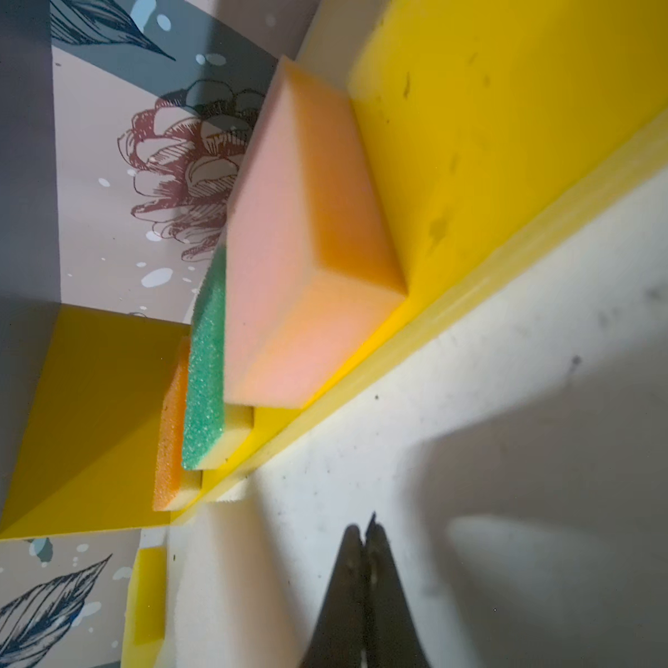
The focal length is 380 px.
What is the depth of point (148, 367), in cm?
38.6
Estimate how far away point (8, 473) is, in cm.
28.8
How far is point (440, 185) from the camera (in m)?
0.10
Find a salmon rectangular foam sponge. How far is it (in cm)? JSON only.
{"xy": [316, 279], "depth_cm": 9.4}
